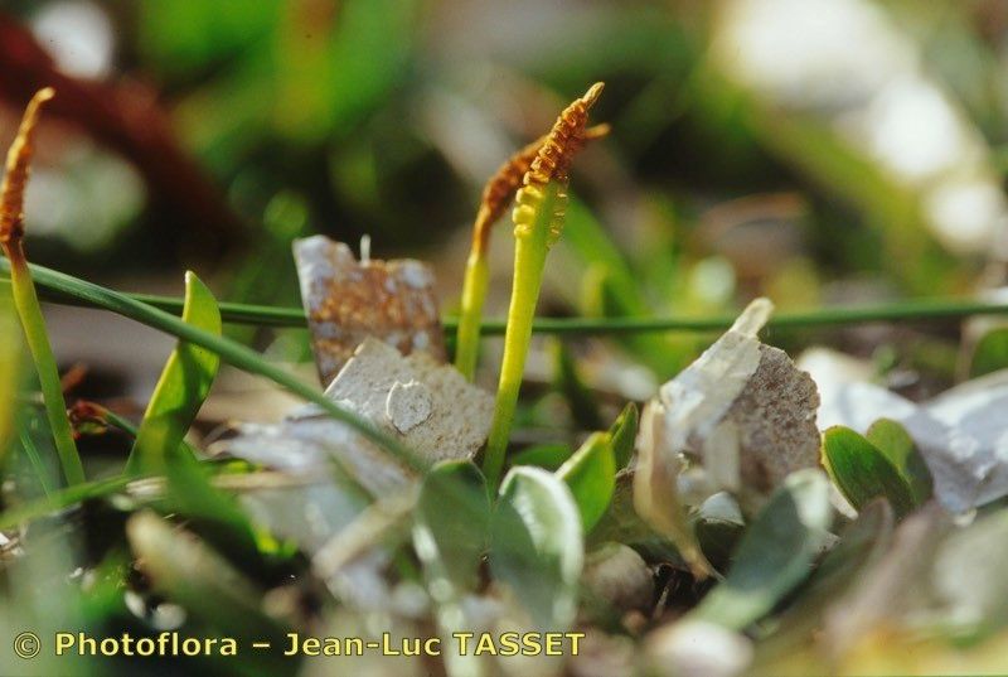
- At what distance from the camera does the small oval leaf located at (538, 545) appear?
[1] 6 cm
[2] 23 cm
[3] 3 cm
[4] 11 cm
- [4] 11 cm
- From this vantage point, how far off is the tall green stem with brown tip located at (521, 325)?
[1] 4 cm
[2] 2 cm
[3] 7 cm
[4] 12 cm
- [4] 12 cm
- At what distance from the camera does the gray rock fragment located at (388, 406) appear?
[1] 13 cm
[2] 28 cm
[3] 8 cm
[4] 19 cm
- [1] 13 cm
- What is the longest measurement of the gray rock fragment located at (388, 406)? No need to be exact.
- 2 cm
